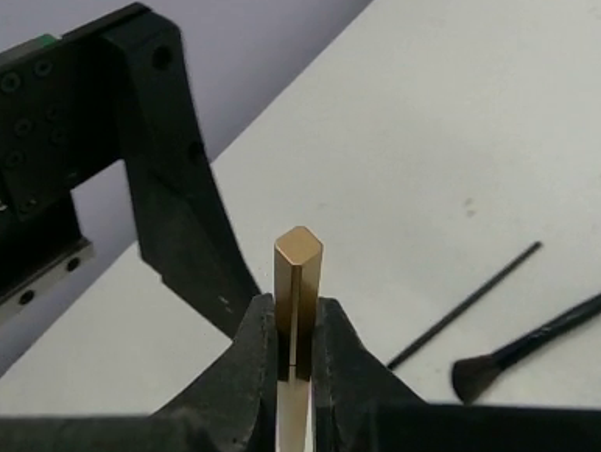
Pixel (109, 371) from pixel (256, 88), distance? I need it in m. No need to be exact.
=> 0.36
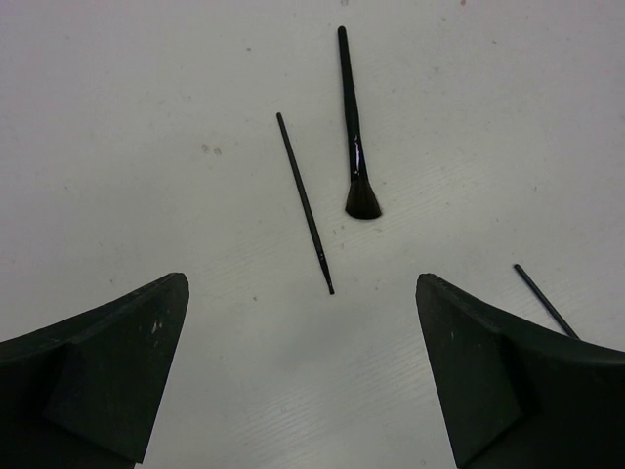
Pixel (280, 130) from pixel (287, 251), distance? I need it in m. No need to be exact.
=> 0.11
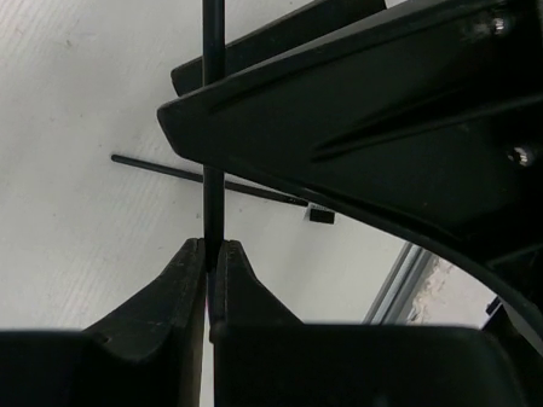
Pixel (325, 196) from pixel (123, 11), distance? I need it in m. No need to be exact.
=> 0.21
